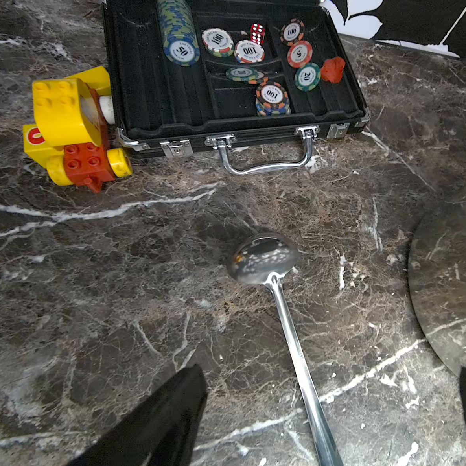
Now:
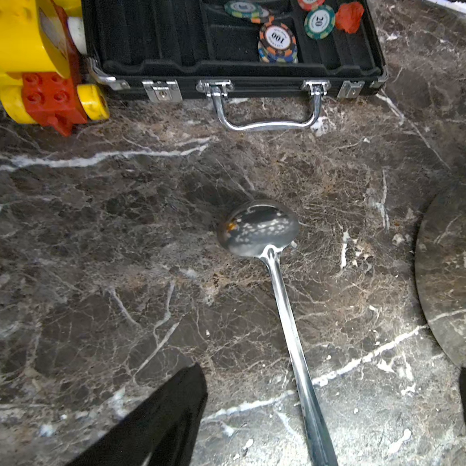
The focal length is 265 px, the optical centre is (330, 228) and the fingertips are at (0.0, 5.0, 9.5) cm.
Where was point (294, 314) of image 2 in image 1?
[298, 335]
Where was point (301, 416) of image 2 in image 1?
[310, 433]
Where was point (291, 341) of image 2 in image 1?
[297, 360]
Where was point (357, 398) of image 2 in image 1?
[363, 414]
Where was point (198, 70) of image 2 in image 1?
[206, 128]
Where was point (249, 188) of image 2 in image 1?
[253, 223]
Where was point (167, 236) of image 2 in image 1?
[183, 272]
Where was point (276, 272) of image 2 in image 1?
[280, 296]
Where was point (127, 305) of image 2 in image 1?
[149, 336]
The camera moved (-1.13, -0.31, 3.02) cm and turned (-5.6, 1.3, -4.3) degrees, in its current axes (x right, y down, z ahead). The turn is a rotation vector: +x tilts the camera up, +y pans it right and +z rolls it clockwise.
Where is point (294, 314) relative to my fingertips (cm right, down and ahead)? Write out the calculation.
Match in image 1: (298, 335)
Lens distortion: small, but non-square pixels can throw off triangulation
Estimated depth ≈ 25.8 cm
Right of the camera ≈ -3.6 cm
Down from the camera ≈ 7.9 cm
Offset = (right, down, depth) - fingertips = (-3.6, 7.9, 25.8) - (0.0, 5.0, 9.5) = (-3.6, 2.9, 16.3) cm
If I closed now, would that point be between the fingertips? no
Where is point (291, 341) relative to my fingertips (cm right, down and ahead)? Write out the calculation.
Match in image 1: (297, 360)
Lens distortion: small, but non-square pixels can throw off triangulation
Estimated depth ≈ 24.0 cm
Right of the camera ≈ -3.5 cm
Down from the camera ≈ 9.6 cm
Offset = (right, down, depth) - fingertips = (-3.5, 9.6, 24.0) - (0.0, 5.0, 9.5) = (-3.5, 4.6, 14.5) cm
If I closed now, would that point be between the fingertips? no
